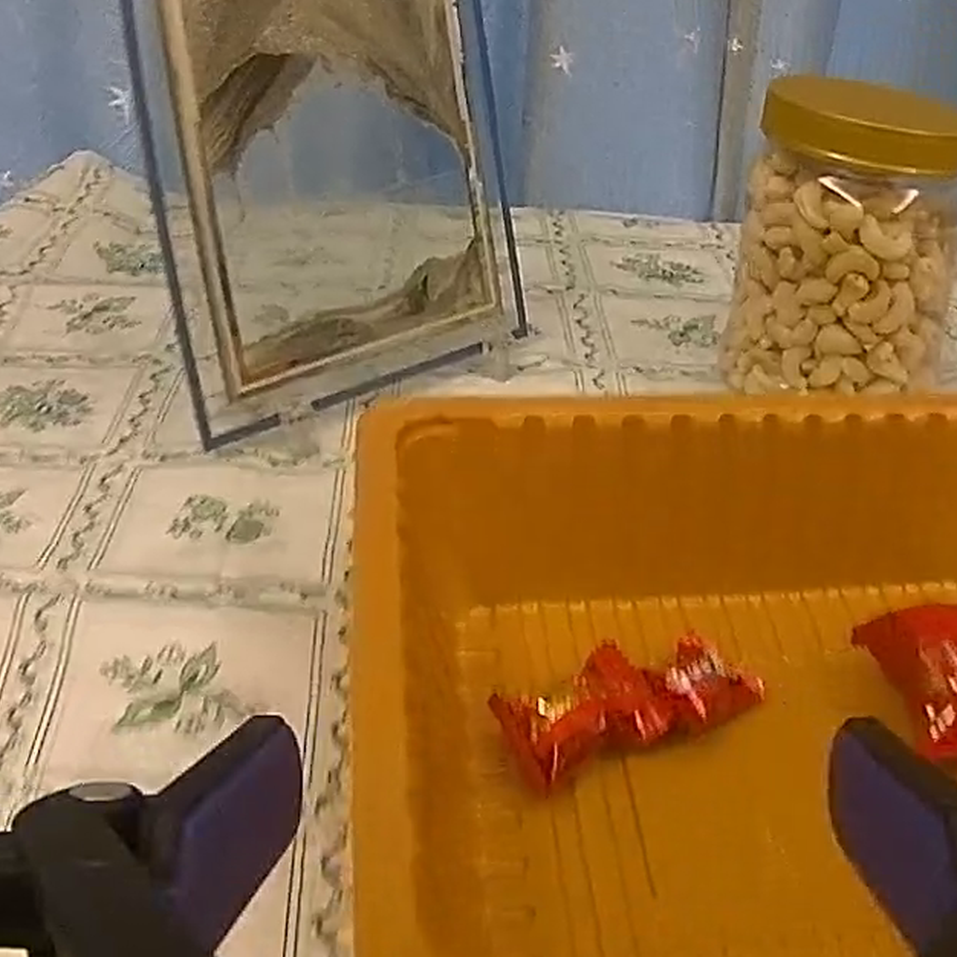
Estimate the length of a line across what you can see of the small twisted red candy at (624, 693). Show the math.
Physical span ≈ 3.4 cm
Edges: (605, 643), (646, 750)
Span in pixels = √((646 - 605)² + (750 - 643)²) = 115 px
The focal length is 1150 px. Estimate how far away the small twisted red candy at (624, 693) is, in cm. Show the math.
Distance from the camera = focal length · physical span / span in pixels = 1150 · 3.4 / 115 = 34.0 cm
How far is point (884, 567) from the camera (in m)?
0.39
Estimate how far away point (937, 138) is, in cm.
43.7
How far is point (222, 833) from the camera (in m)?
0.11
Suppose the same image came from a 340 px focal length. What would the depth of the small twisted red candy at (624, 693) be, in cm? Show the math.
Distance from the camera = focal length · physical span / span in pixels = 340 · 3.4 / 115 = 10.1 cm
